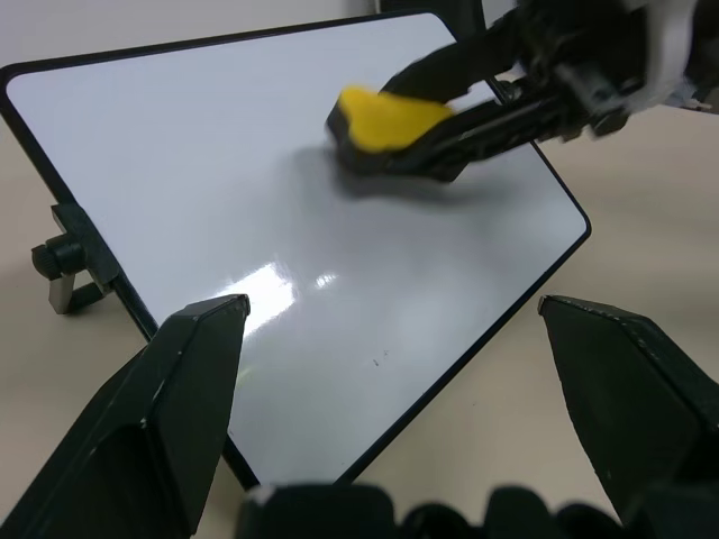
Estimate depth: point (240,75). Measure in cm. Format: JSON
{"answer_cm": 21.8}
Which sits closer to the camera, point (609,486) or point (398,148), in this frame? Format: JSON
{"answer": "point (609,486)"}
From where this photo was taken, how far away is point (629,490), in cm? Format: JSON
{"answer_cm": 7.1}
